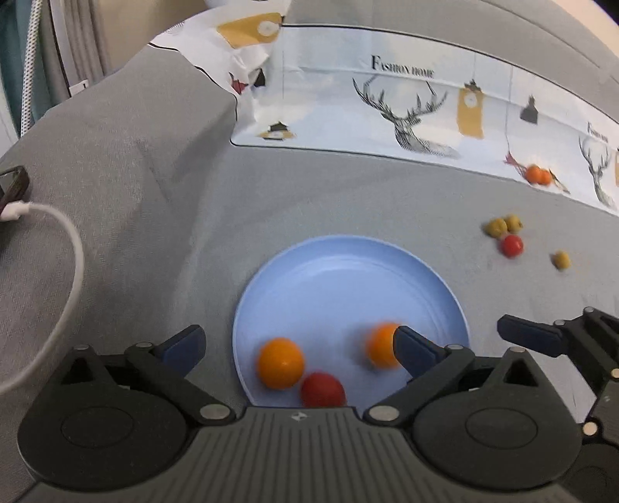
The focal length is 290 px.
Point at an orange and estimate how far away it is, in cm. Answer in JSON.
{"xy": [281, 363], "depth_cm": 19.0}
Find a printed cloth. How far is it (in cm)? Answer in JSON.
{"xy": [406, 97], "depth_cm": 46.3}
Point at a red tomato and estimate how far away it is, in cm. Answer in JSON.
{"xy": [323, 391], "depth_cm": 18.2}
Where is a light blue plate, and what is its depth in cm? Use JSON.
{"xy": [348, 248], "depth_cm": 27.1}
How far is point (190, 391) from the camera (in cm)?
6.7
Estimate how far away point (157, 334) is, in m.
0.212
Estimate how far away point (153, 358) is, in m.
0.082
